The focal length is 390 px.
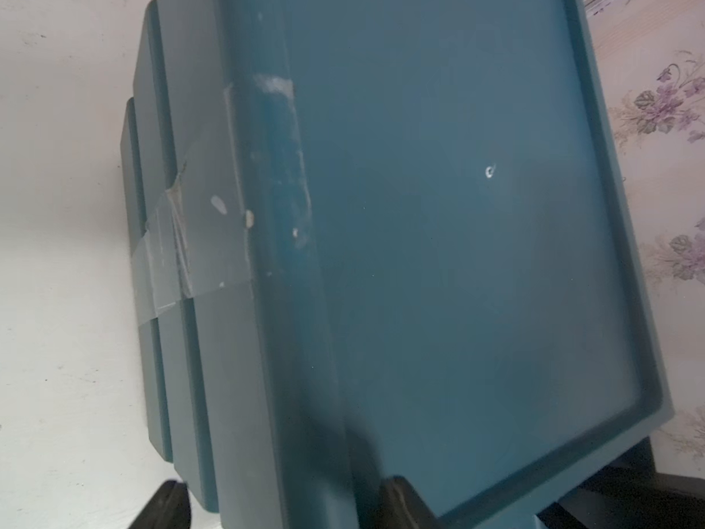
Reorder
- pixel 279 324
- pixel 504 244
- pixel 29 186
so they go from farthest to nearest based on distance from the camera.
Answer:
pixel 29 186, pixel 504 244, pixel 279 324

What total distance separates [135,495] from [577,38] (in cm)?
36.3

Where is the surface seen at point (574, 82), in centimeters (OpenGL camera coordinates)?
(10.7, 8.3, -21.5)

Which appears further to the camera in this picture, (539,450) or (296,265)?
(539,450)

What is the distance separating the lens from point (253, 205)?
0.089 m

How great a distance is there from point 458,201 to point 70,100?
28.3 centimetres

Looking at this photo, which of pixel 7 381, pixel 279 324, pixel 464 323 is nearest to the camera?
pixel 279 324

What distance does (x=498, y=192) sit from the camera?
6.44 inches

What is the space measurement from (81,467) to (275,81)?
0.264 m

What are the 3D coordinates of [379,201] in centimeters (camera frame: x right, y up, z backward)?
(0.7, 1.8, -12.4)

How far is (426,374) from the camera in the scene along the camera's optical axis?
0.417 ft

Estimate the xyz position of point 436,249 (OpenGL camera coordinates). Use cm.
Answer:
(2.7, 0.5, -13.8)

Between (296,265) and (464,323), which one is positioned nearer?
(296,265)

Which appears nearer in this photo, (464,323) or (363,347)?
(363,347)

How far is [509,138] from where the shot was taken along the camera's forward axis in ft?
0.570

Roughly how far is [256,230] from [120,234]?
228 mm

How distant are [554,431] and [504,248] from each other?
6.9cm

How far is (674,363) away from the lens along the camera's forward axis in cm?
67.7

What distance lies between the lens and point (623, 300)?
206mm

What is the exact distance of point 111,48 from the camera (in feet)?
0.920

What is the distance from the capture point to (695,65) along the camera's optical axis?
663mm

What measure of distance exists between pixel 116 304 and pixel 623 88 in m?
0.821

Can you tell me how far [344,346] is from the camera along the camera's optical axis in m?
0.109
